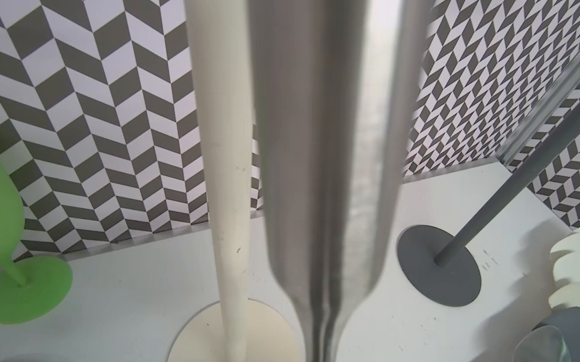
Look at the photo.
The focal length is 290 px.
please estimate depth for the surface at 541,241
Answer in a sentence.

Its depth is about 53.5 centimeters.

Which is closest to the camera between the surface at 203,89 and the surface at 30,228? Answer in a sentence.

Pretty sure it's the surface at 203,89.

How far does the surface at 124,27 lie from the point of view of this shot? Tell me briefly.

25.2 centimeters, roughly.

What distance is there between the surface at 203,89 and the surface at 122,354? Tell me briefly.

About 31.7 centimeters, straight-line.

Tell me the distance between the camera and the surface at 122,354. Tell me briefly.

Approximately 29.8 centimeters.

How much is the distance from the surface at 11,334 to the surface at 30,228? Tell me briefly.

Estimated: 10.3 centimeters.

Camera-to-surface at 144,101 range? Tell me briefly.

About 29.6 centimeters from the camera.

